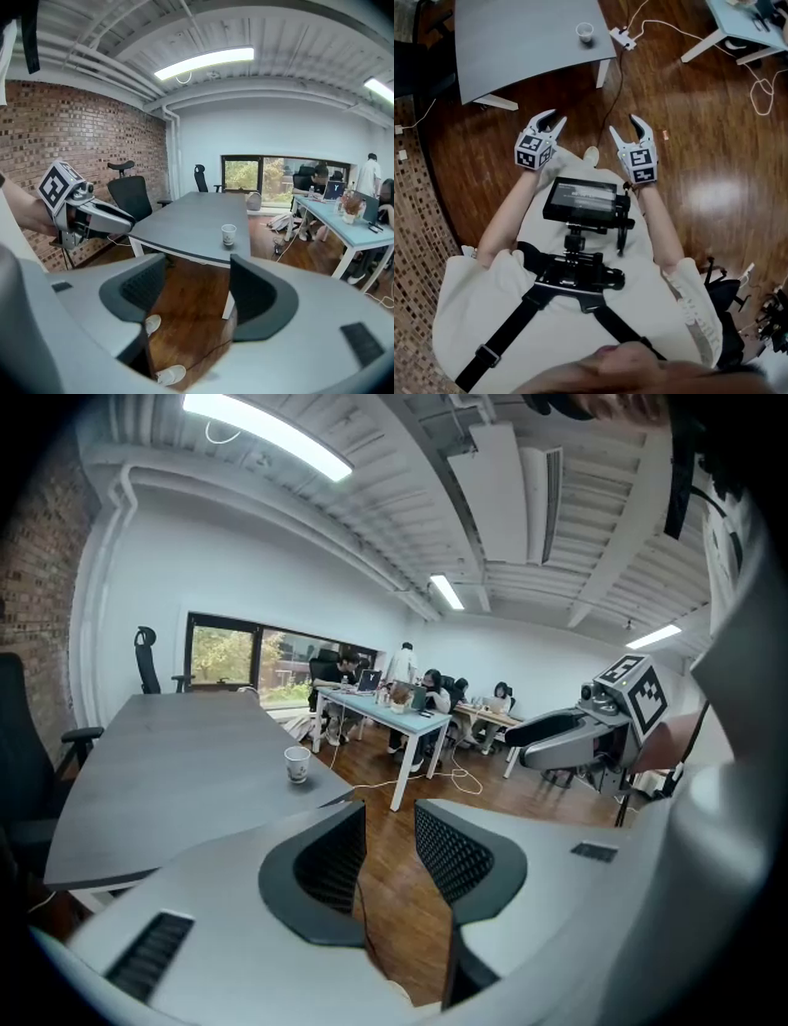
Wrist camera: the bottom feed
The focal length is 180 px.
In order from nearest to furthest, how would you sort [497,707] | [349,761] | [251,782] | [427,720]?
[251,782]
[427,720]
[349,761]
[497,707]

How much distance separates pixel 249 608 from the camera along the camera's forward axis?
1678 mm

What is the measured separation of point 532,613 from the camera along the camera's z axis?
302.3cm

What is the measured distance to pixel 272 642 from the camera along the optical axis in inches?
86.90

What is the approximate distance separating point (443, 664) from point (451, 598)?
174.8 cm

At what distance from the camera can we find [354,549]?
172.0 cm

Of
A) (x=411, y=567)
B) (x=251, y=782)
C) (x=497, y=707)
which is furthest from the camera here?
(x=411, y=567)

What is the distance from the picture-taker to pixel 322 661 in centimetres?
224.8

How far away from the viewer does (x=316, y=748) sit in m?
1.925

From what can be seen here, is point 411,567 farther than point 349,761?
Yes

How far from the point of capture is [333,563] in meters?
2.306

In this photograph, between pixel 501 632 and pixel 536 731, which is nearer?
pixel 536 731

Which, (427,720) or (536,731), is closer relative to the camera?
(536,731)

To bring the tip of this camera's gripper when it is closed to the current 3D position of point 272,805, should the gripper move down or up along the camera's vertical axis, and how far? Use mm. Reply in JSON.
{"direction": "down", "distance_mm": 177}

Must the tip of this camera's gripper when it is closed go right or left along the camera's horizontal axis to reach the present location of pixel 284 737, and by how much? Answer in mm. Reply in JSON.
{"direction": "left", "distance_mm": 453}

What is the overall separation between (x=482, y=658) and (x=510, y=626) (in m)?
0.926

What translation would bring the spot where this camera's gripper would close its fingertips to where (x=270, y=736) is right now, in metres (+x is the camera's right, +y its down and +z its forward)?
(-0.503, 0.061, 0.568)

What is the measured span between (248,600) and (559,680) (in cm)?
513.7

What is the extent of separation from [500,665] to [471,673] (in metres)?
0.648

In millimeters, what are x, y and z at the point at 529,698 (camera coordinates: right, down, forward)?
(2793, -205, 3237)

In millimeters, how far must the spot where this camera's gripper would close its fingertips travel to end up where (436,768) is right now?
2234

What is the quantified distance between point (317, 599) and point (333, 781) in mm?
2732

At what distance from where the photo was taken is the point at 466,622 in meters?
3.824

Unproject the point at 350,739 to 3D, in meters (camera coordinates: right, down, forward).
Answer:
(-0.544, 0.421, 2.403)

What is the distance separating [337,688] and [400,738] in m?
0.926

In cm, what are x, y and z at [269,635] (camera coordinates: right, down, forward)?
(-163.3, -97.7, 212.7)

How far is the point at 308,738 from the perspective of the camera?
7.172 feet
